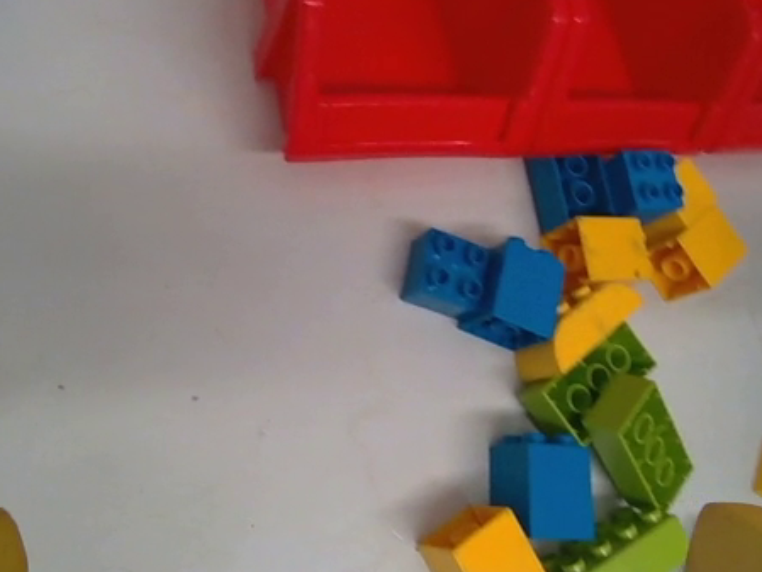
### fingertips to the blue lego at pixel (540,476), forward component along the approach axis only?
0.147 m

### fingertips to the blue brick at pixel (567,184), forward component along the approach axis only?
0.257 m

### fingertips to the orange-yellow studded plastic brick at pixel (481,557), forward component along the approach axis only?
0.119 m

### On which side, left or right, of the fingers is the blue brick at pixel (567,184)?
right

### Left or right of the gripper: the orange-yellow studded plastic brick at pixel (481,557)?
right

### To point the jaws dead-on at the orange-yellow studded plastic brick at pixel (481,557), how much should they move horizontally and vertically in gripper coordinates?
right: 0.051 m, down: 0.132 m

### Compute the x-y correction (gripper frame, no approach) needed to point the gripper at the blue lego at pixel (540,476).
right: 0.079 m, down: 0.116 m

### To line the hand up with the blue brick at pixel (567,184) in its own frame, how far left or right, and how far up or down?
right: 0.109 m, down: 0.024 m

